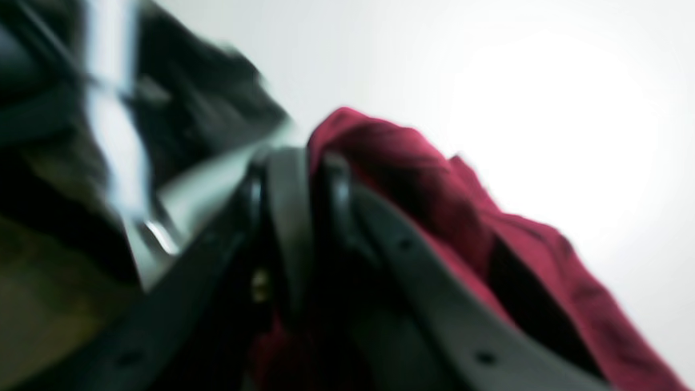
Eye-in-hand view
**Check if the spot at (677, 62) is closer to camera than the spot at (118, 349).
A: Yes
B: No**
B

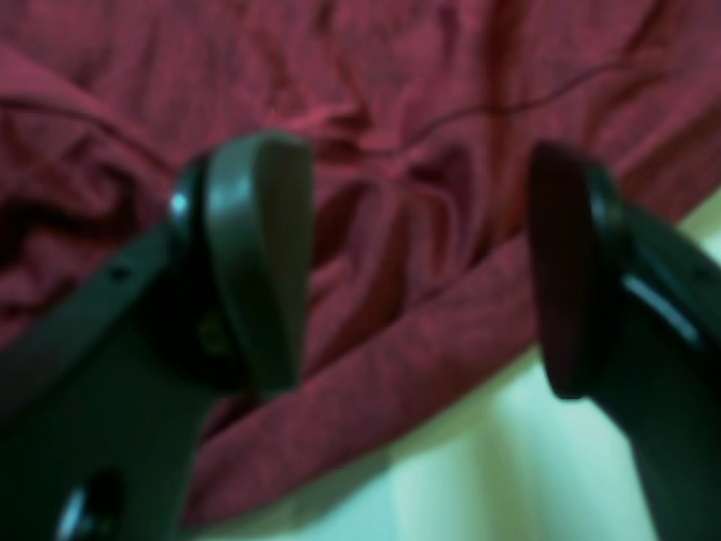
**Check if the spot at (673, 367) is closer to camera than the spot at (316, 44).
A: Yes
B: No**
A

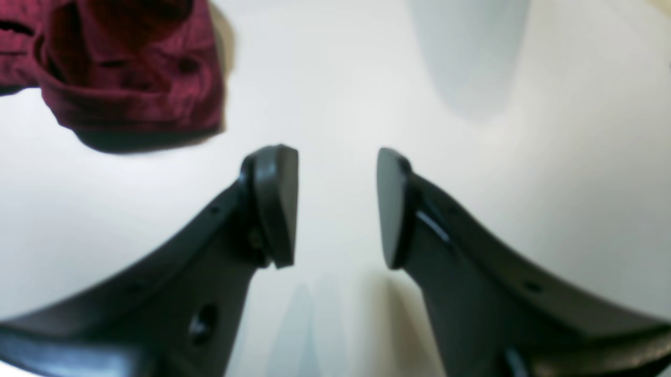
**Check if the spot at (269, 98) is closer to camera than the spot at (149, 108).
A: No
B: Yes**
A

